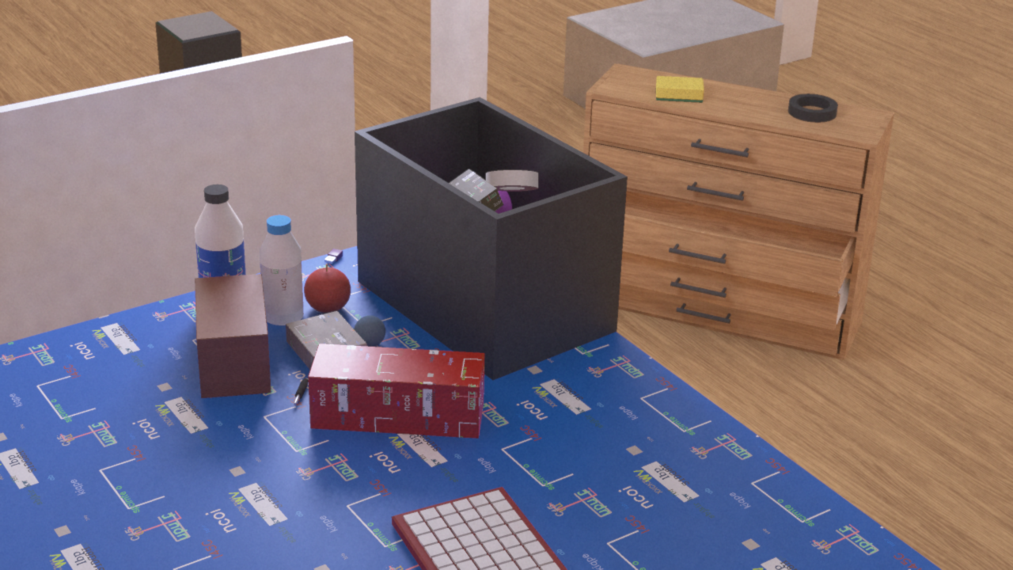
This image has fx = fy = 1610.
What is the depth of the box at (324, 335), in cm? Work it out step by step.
Real span ≈ 7.6 cm
Edge pixels: (293, 348), (349, 325)
Span in the image = √((349 - 293)² + (348 - 325)²) = 61 px
Distance = focal length × real span / span in the image = 1610 × 7.6 / 61 = 200.6 cm
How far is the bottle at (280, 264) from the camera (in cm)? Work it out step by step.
Real span ≈ 14.4 cm
Edge pixels: (278, 215), (283, 324)
Span in the image = √((283 - 278)² + (324 - 215)²) = 109 px
Distance = focal length × real span / span in the image = 1610 × 14.4 / 109 = 212.7 cm
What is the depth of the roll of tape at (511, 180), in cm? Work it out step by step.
Real span ≈ 6.5 cm
Edge pixels: (486, 180), (537, 180)
Span in the image = 537 - 486 = 51 px
Distance = focal length × real span / span in the image = 1610 × 6.5 / 51 = 205.2 cm
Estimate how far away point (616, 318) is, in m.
2.056
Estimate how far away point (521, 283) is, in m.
1.920
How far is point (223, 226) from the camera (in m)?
2.003
